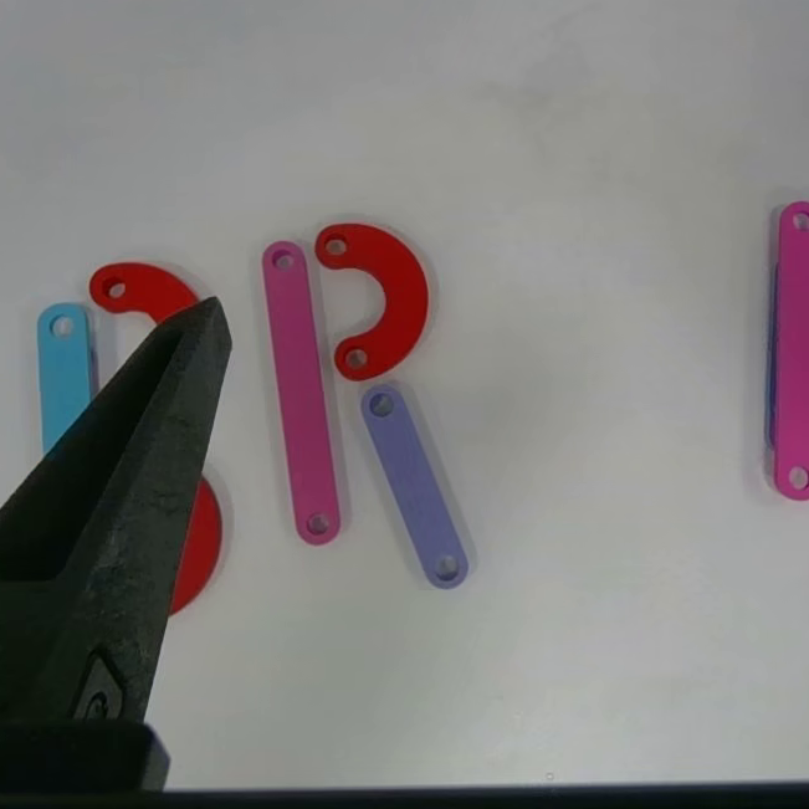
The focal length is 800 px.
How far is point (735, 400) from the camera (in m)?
0.34
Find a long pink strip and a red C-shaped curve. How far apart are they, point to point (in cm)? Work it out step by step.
Long pink strip: pixel (800, 235), depth ≈ 35.1 cm
Red C-shaped curve: pixel (359, 247), depth ≈ 35.1 cm
Gap in the image plane ≈ 19.4 cm
Depth gap = 35.1 - 35.1 = 0.0 cm
Straight-line distance = √(gap in the image plane² + depth gap²) = √(19.4² + 0.0²) = 19.4 cm
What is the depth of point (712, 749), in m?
0.32
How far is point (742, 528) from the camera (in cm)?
33.3
